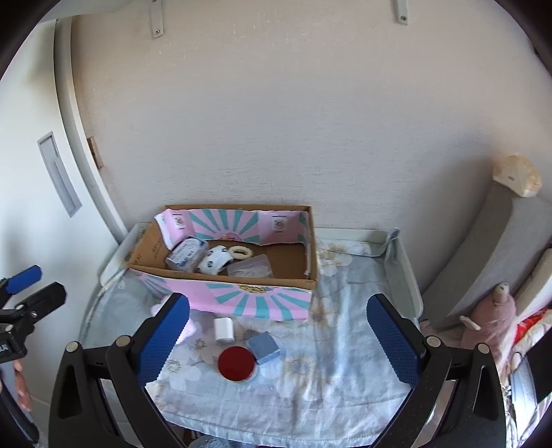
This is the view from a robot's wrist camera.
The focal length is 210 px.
<question>Measure how far pixel <193, 161> and pixel <354, 110> are from each other.
a) 19.2 centimetres b) 28.9 centimetres</question>
<answer>b) 28.9 centimetres</answer>
<question>how about pixel <334, 169>, is it farther than 50 centimetres from the camera
a) Yes b) No</question>
<answer>b) No</answer>
<question>Does pixel <195, 265> appear deeper in the image than pixel <430, 108>?
a) No b) Yes</question>
<answer>b) Yes</answer>
<question>how far away is pixel <221, 325> from the camera in this shot
a) 30.8 centimetres b) 62.7 centimetres</question>
<answer>a) 30.8 centimetres</answer>
